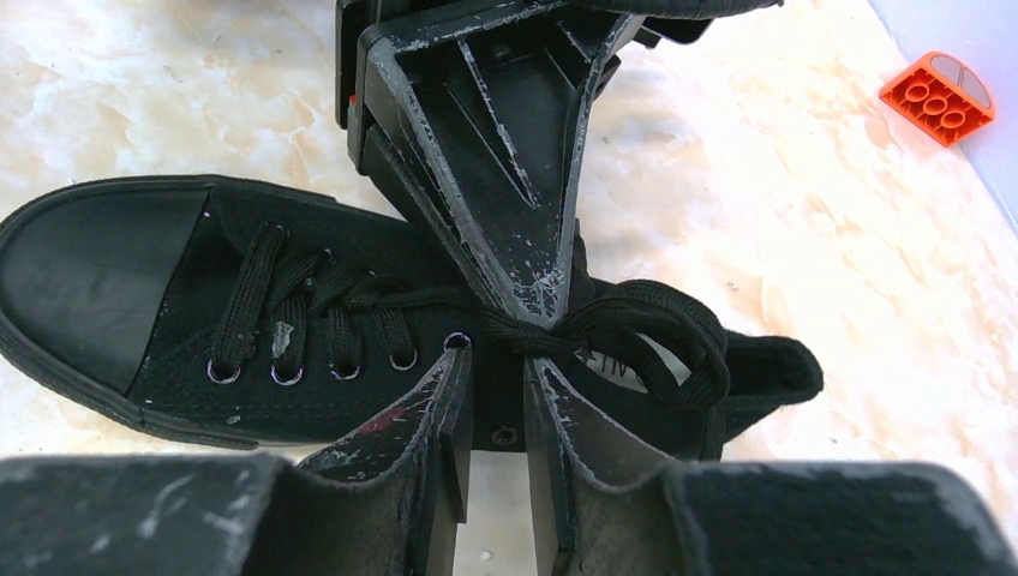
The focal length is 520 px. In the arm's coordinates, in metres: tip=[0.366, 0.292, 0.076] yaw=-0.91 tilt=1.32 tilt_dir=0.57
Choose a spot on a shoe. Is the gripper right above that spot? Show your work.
Shoe: at (234, 311)
Spot straight below the gripper: (483, 373)
Gap right in the image ≈ -0.073 m
Gap up in the image ≈ 0.012 m
Image right, in the arm's axes = (cos(yaw), sin(yaw)) = (cos(-0.91), sin(-0.91)) = (0.614, -0.790)
Image up, in the arm's axes = (-sin(yaw), cos(yaw)) = (0.790, 0.614)
Move = gap right × image right + gap up × image up = -0.073 × (0.614, -0.790) + 0.012 × (0.790, 0.614) = (-0.035, 0.065) m
New position = tip + move = (0.366, 0.292) + (-0.035, 0.065) = (0.331, 0.357) m
Distance to move = √((-0.035)² + 0.065²) = 0.074 m
Lined up (within 0.02 m)? 0.074 ≥ 0.02, so no
